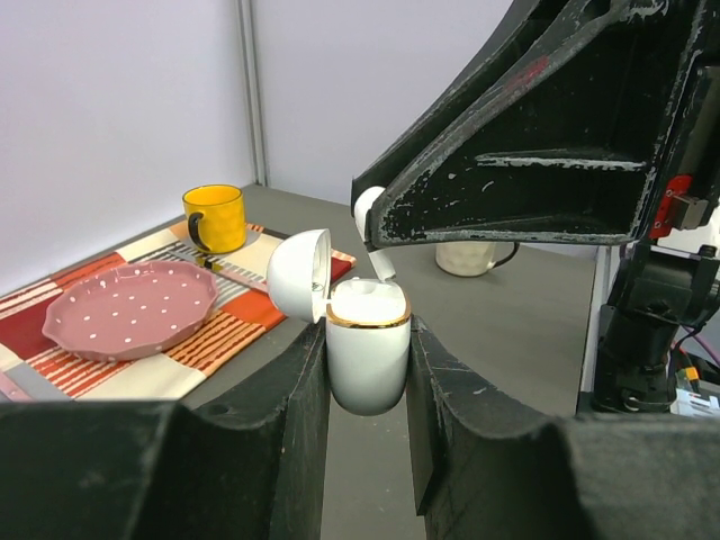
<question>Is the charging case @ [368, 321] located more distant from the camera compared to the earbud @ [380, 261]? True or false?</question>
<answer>false</answer>
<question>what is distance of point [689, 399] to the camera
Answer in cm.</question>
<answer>Roughly 44.8 cm.</answer>
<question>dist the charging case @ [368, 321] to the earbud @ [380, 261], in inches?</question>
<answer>About 1.2 in apart.</answer>
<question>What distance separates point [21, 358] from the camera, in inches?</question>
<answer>Somewhere near 18.8 in.</answer>
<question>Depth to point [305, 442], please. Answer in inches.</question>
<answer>Maybe 3.3 in.</answer>
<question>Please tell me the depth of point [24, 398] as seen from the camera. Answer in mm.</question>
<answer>About 419 mm from the camera.</answer>
